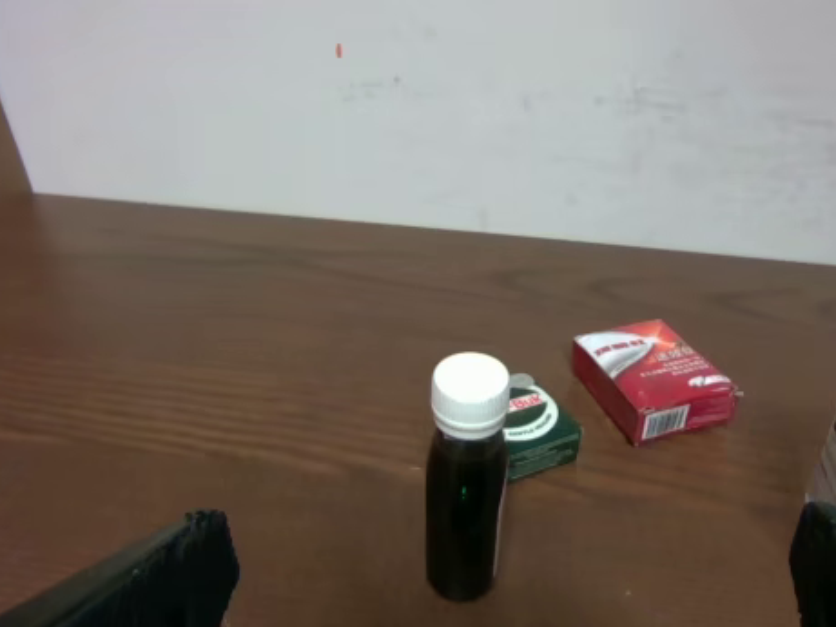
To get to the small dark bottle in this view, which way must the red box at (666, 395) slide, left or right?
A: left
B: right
A
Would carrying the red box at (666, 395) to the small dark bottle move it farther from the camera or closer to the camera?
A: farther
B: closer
B
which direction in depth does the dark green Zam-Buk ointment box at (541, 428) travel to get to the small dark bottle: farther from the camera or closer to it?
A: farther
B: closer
B
